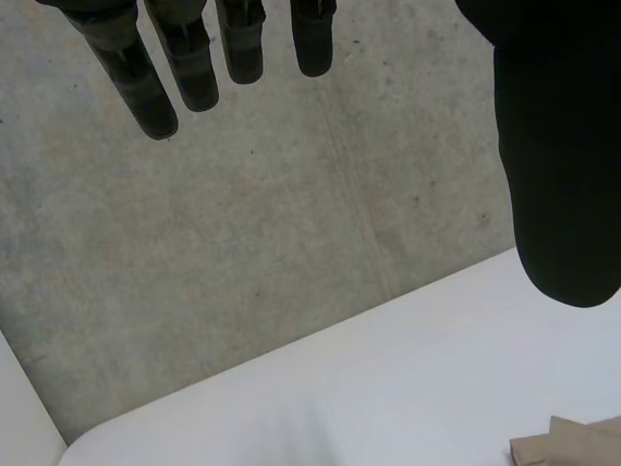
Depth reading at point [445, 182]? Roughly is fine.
Measured from the camera, point [445, 182] is 29 inches away.
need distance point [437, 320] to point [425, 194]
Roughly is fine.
Point [437, 320] and point [425, 194] are 9 inches apart.
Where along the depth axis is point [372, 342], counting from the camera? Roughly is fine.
Point [372, 342] has a depth from the camera of 25 inches.
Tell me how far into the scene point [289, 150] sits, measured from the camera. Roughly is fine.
The estimated depth of point [289, 150] from the camera is 27 inches.
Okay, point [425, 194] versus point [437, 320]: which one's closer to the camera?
Between point [425, 194] and point [437, 320], the one closer to the camera is point [437, 320].
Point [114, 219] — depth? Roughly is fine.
The photo places point [114, 219] at a depth of 25 inches.
